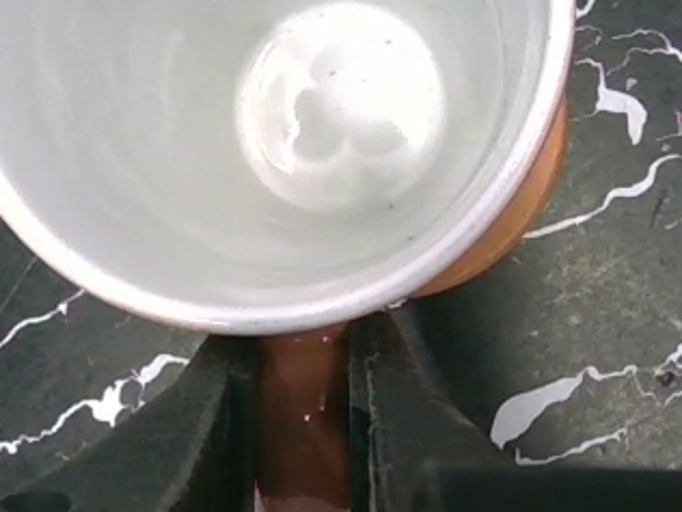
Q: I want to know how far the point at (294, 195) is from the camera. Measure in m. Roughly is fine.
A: 0.16
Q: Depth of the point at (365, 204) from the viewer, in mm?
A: 156
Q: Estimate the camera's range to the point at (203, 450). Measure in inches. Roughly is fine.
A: 4
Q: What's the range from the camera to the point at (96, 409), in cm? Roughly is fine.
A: 25
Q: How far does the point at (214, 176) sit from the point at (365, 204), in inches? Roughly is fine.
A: 1
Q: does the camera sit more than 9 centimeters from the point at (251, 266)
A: yes
